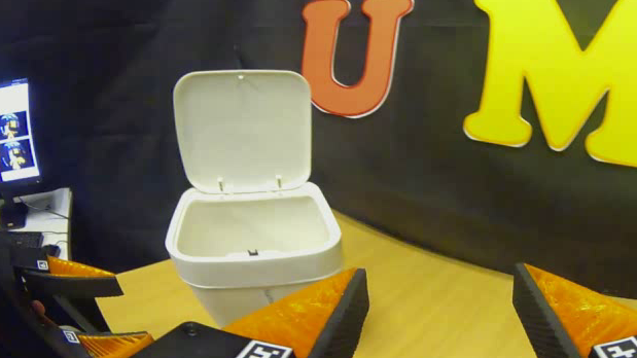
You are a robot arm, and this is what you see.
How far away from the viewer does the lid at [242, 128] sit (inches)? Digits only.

18.2

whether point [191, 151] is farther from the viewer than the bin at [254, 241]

no

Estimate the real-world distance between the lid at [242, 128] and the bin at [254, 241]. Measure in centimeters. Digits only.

21.4

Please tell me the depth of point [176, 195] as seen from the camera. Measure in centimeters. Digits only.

100.7

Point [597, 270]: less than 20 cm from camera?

no

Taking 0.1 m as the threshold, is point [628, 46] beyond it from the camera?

yes

